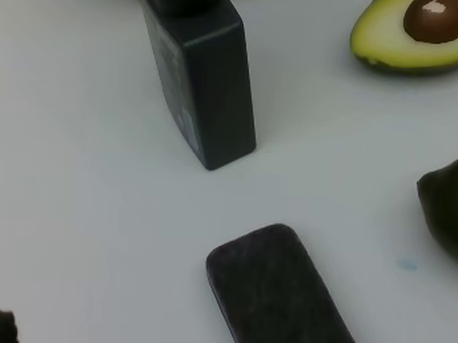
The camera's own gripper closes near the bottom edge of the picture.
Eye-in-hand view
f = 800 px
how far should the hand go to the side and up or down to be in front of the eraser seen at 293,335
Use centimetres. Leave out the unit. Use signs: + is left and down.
(-1.7, 16.3)
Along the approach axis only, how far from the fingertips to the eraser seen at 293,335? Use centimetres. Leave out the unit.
21.6
